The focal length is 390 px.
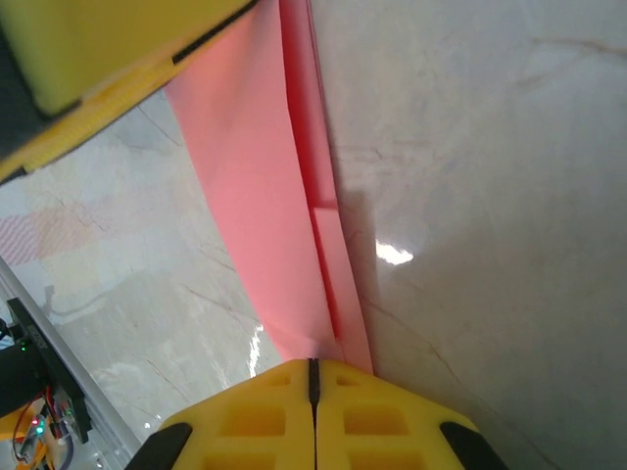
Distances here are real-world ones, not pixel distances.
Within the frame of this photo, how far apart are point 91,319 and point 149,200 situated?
0.15 meters

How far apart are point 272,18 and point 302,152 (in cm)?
2.4

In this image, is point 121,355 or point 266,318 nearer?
point 266,318

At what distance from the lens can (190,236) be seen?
120 millimetres

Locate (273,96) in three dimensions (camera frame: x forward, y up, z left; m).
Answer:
(0.075, 0.027, 0.007)

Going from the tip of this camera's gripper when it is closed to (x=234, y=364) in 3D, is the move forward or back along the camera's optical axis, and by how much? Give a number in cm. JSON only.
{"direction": "forward", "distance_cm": 3.3}

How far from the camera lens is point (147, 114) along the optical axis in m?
0.12

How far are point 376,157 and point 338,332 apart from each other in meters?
0.04

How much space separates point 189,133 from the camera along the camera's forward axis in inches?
3.95

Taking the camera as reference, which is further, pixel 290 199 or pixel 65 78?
pixel 290 199

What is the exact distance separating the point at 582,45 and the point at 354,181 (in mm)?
38

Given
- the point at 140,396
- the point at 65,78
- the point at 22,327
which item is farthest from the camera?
the point at 22,327

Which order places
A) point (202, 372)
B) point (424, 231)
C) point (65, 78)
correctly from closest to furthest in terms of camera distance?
1. point (65, 78)
2. point (424, 231)
3. point (202, 372)

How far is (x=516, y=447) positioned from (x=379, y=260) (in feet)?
0.13

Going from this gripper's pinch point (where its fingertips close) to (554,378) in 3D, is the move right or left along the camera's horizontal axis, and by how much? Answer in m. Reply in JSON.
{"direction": "right", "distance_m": 0.035}

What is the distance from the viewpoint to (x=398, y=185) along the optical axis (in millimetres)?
65

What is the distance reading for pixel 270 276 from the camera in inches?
3.68

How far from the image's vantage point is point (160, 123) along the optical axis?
112 mm

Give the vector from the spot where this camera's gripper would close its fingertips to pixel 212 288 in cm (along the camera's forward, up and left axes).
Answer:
(2.8, 1.9, 3.2)

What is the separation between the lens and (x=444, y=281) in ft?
0.21

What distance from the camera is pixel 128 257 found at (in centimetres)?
16.1

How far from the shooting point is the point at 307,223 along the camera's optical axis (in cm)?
7.9

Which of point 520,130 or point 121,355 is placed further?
point 121,355

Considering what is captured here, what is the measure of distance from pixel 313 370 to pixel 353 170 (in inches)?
1.69

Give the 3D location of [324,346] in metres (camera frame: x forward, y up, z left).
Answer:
(0.087, -0.025, -0.004)

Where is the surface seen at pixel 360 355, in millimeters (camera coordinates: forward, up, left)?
(82, -25, -11)

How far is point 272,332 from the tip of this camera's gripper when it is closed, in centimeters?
1.7
